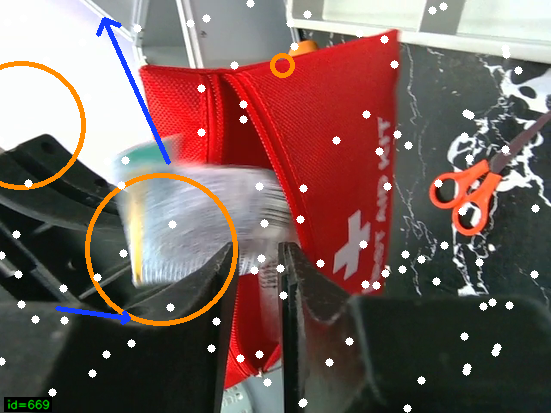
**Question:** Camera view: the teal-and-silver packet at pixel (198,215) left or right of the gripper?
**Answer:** Left.

